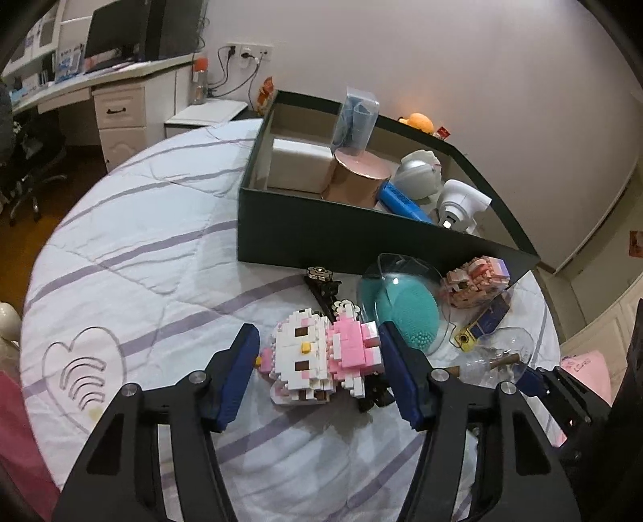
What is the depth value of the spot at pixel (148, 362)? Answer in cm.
The depth is 9.4 centimeters.
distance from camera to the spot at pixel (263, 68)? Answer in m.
Roughly 0.940 meters from the viewpoint.
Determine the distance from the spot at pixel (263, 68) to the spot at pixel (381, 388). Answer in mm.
Estimated: 1373 millimeters.
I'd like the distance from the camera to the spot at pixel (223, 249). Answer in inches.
Roughly 5.9 inches from the viewpoint.
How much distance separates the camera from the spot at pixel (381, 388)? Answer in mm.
The depth is 109 millimeters.
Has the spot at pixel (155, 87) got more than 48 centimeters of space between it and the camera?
yes
